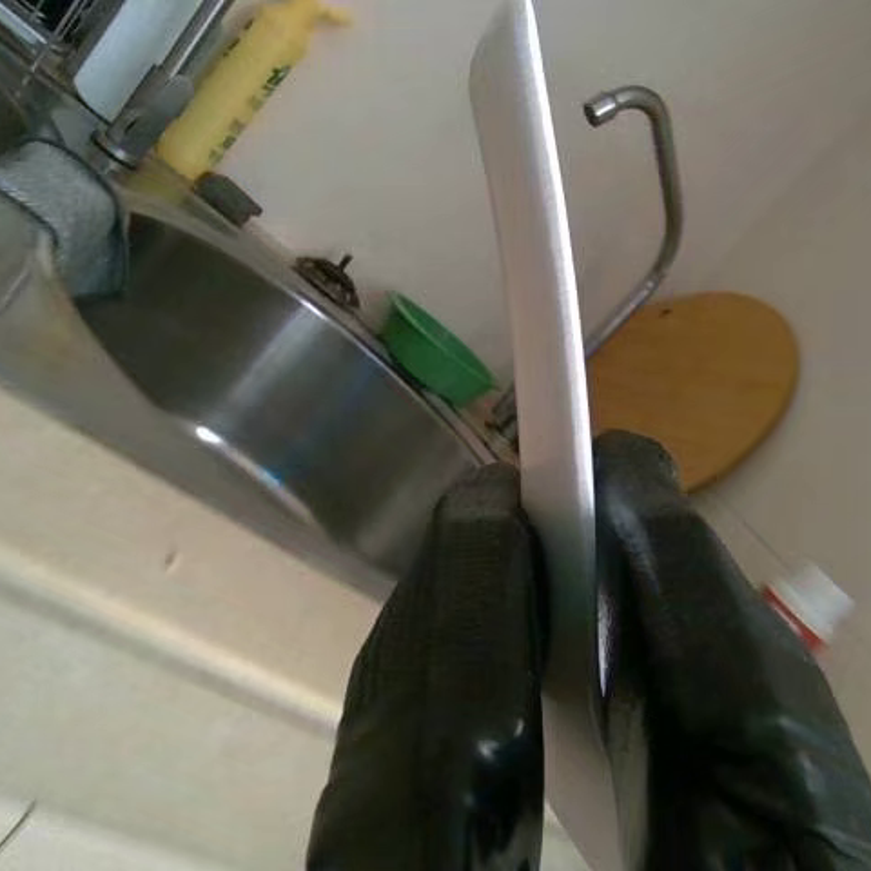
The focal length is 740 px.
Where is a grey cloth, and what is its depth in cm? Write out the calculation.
Pixel: (46, 180)
Opposite edges: (7, 153), (124, 276)
Size in the image = sqrt((124 - 7)^2 + (276 - 153)^2) = 170 px
Physical size: about 10.1 cm
Distance = focal length * physical size / size in the image = 740 * 10.1 / 170 = 44.0 cm
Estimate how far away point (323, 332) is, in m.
0.660
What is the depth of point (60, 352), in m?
0.286
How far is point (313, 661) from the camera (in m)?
0.247
